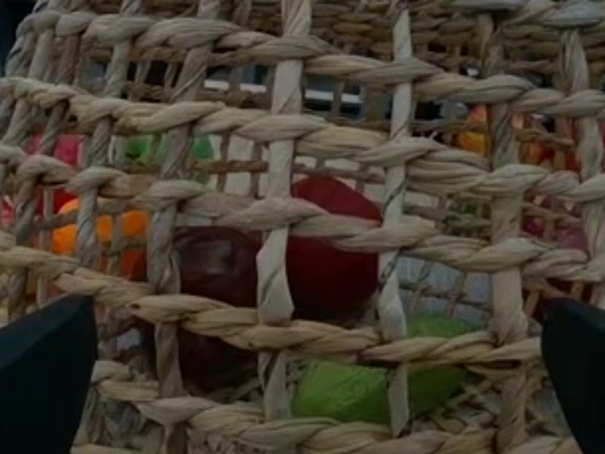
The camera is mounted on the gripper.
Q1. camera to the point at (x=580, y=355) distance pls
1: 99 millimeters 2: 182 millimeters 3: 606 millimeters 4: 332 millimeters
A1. 1: 99 millimeters

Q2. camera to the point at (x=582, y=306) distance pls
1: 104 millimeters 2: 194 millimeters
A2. 1: 104 millimeters

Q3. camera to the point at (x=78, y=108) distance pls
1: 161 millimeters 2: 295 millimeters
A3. 1: 161 millimeters

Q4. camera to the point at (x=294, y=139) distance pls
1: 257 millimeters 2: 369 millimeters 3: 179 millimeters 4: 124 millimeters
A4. 4: 124 millimeters

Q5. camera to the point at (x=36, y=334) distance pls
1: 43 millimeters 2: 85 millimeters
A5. 2: 85 millimeters

